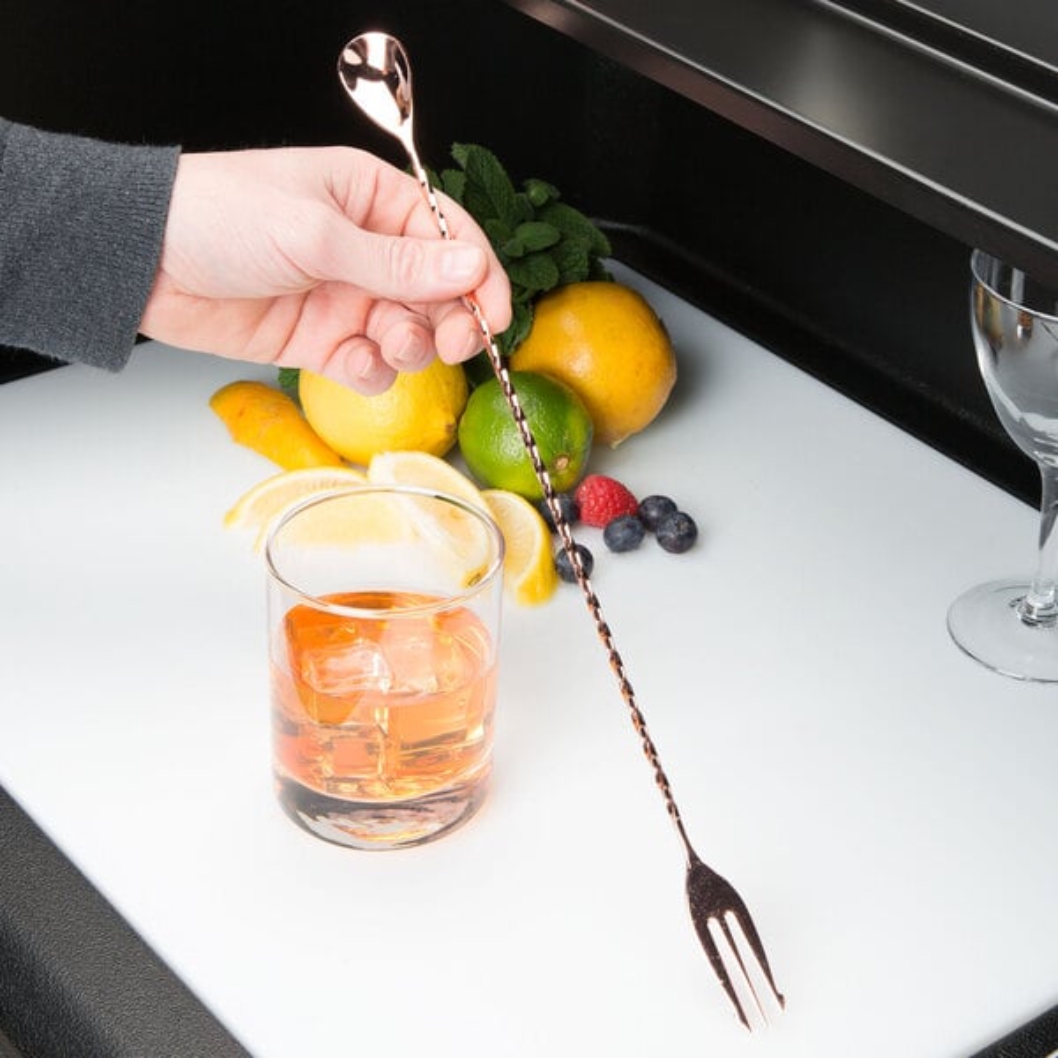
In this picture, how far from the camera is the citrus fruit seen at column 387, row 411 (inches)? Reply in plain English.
Seen from the camera, the citrus fruit seen at column 387, row 411 lies at a depth of 46.5 in.

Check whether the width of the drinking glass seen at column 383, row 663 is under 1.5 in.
no

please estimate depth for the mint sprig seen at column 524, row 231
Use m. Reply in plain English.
The distance between the lens and the mint sprig seen at column 524, row 231 is 1.215 m.

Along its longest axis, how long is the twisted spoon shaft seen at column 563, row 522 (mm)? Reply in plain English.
The length of the twisted spoon shaft seen at column 563, row 522 is about 273 mm.

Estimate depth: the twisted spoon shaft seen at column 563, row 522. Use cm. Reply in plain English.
Along the camera's viewing axis, the twisted spoon shaft seen at column 563, row 522 is 97.3 cm out.

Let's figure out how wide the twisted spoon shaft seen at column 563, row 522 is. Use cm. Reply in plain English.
The twisted spoon shaft seen at column 563, row 522 measures 0.4 cm across.

